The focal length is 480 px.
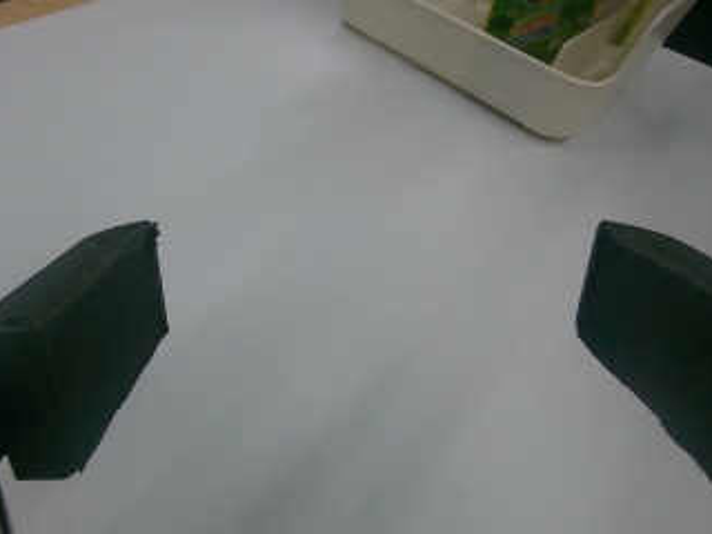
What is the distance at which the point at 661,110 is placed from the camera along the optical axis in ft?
1.274

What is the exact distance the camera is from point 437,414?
20.8 centimetres

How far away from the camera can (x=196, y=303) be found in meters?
0.224

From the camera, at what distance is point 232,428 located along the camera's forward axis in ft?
0.629

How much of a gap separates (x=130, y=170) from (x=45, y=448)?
0.775 ft

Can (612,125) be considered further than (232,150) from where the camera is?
Yes

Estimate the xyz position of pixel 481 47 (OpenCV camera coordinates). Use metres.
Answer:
(0.083, -0.145, 0.322)

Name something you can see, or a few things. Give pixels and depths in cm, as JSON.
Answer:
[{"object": "bin", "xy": [490, 70], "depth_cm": 32.8}]

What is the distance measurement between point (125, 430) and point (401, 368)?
11.7 centimetres

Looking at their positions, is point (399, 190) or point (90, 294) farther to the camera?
point (399, 190)

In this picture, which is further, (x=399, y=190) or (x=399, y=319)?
(x=399, y=190)

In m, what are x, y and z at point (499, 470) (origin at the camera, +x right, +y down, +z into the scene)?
(0.058, 0.083, 0.198)

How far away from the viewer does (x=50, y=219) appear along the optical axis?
0.240m

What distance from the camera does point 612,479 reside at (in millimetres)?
203

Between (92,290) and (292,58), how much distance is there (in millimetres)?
333

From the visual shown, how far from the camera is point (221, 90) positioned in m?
0.326

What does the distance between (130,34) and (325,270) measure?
9.99 inches

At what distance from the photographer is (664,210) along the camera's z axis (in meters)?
0.315
